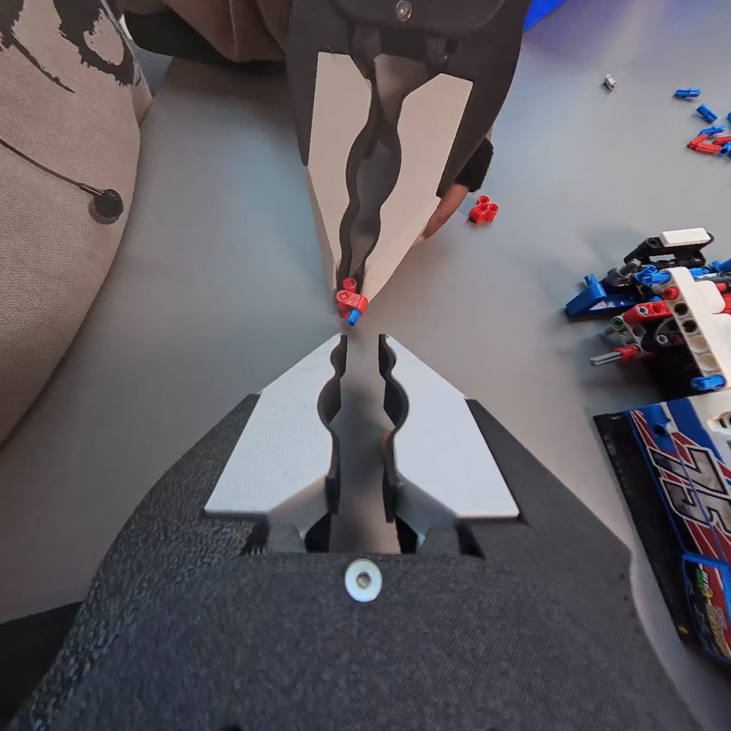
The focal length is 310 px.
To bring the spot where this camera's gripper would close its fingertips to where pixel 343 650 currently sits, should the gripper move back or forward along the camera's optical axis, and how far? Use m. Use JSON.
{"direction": "back", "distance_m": 0.110}

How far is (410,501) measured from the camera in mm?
71

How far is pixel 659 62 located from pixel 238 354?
0.409 m

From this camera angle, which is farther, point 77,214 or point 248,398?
point 77,214

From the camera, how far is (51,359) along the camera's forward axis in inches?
6.03

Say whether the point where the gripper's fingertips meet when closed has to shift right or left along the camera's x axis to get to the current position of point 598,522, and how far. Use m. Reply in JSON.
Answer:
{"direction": "right", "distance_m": 0.047}

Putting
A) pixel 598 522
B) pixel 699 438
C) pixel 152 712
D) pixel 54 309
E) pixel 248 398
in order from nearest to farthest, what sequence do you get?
pixel 152 712 → pixel 598 522 → pixel 248 398 → pixel 699 438 → pixel 54 309

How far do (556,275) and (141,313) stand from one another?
246 mm

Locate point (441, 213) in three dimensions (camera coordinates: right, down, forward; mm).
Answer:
(40, -81, 163)

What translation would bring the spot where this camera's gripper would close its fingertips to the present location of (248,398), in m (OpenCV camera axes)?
(-0.036, 0.025, -0.059)

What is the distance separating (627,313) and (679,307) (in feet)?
0.073

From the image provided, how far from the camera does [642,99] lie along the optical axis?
24.1 centimetres

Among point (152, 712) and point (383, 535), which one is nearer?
point (152, 712)

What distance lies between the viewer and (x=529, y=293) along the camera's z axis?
18.4 cm

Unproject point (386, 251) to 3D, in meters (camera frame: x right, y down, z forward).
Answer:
(0.010, -0.054, 0.145)

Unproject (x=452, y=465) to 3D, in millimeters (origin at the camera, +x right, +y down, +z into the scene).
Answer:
(21, 24, 73)

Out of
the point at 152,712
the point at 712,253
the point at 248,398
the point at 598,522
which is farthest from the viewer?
the point at 712,253

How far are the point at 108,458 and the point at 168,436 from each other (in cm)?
2.9

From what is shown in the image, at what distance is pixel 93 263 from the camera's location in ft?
0.543

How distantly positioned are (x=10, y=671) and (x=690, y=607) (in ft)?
0.860

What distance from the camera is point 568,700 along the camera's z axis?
0.039 meters

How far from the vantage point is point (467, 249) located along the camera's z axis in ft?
0.633

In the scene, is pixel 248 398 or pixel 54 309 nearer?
pixel 248 398

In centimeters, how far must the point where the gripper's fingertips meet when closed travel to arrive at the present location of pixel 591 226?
17.3

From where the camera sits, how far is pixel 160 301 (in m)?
0.176

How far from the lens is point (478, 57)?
116mm
